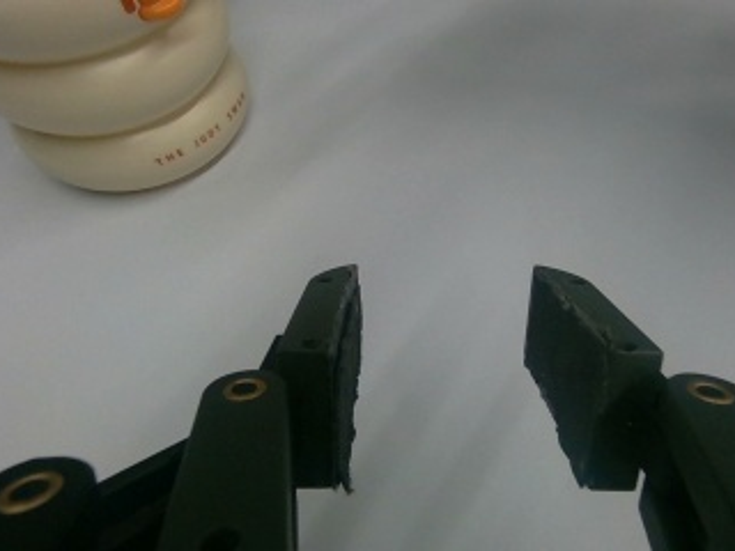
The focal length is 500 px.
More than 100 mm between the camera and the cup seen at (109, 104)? yes
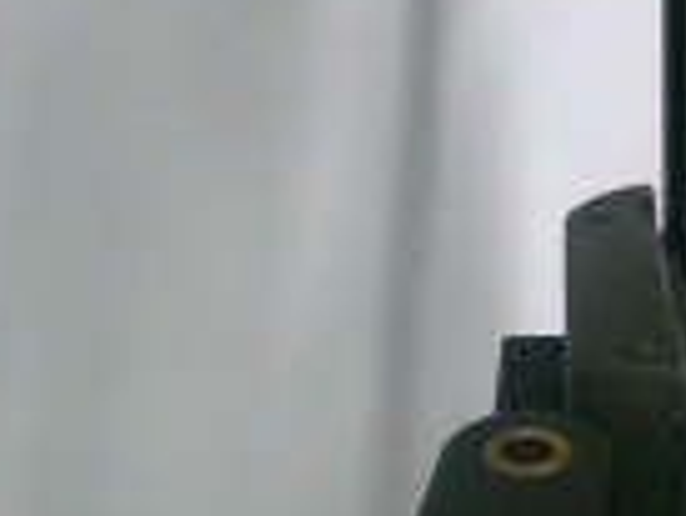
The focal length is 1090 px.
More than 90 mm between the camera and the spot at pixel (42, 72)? yes
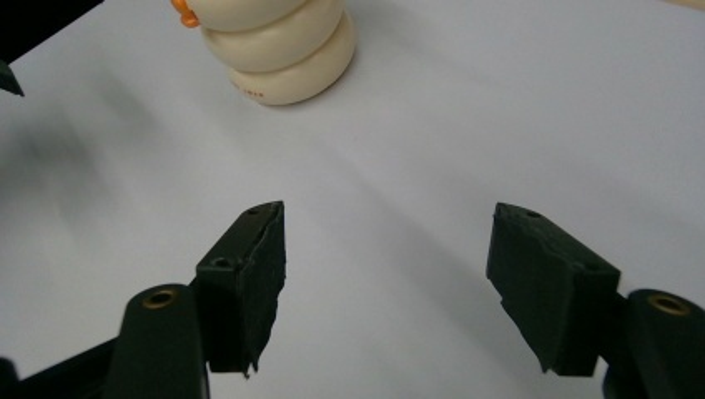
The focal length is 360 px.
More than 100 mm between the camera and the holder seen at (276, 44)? yes
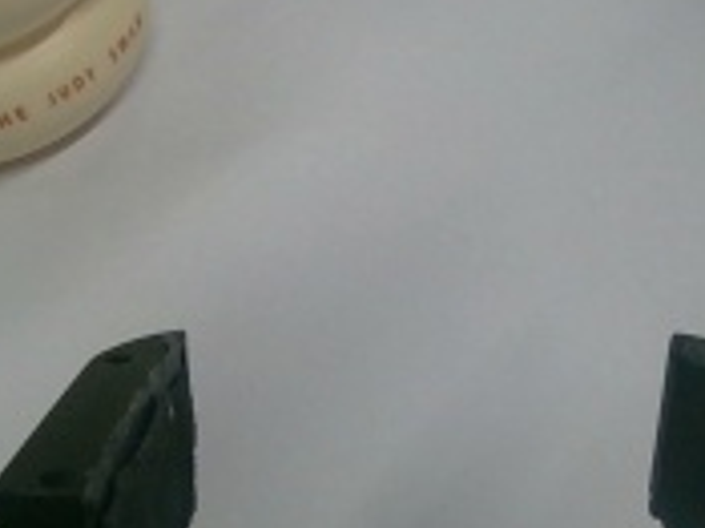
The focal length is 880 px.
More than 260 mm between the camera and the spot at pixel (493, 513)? no
